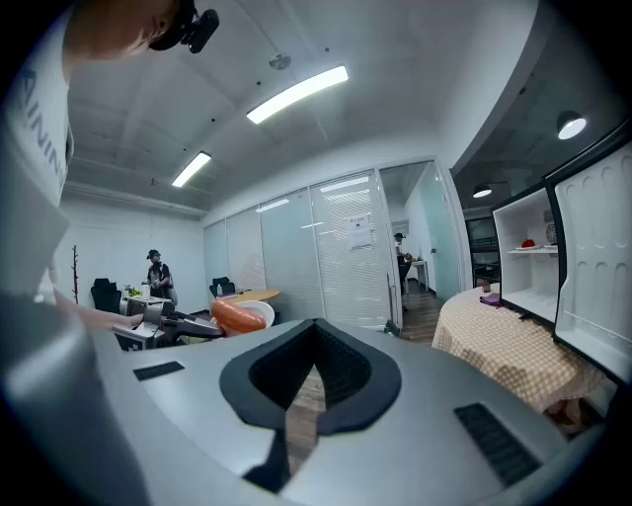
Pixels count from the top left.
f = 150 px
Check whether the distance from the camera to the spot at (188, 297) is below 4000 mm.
yep
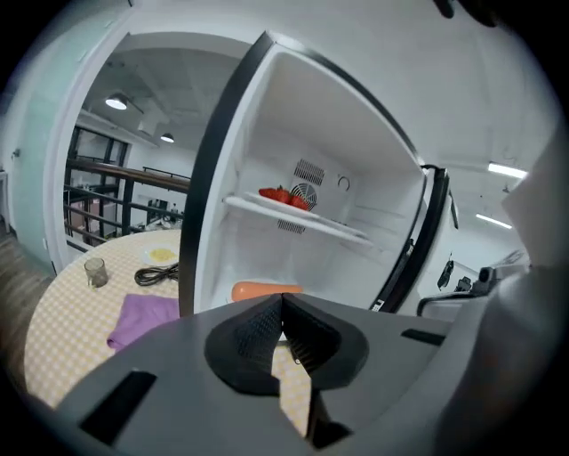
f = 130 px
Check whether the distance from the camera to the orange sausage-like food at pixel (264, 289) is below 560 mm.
yep
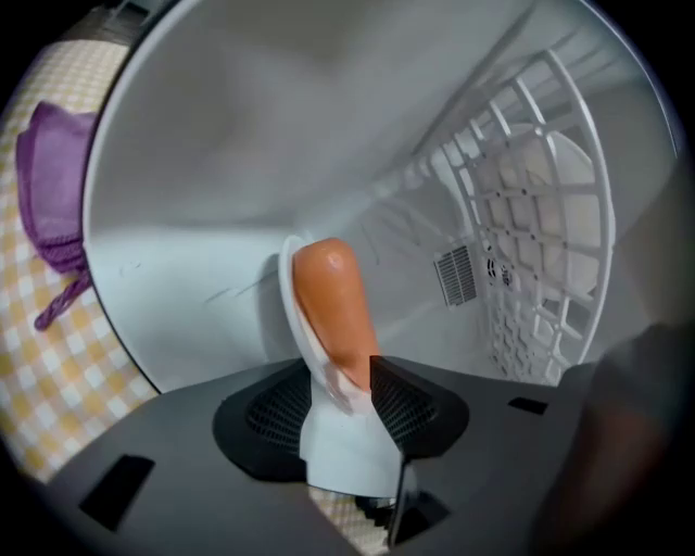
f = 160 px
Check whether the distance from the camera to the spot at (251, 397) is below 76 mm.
yep
